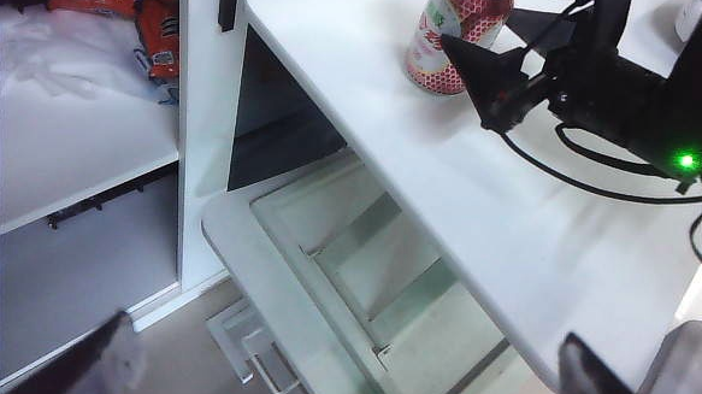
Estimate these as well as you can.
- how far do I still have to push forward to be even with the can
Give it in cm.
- ~33.9 centimetres.
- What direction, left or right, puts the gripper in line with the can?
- Right.
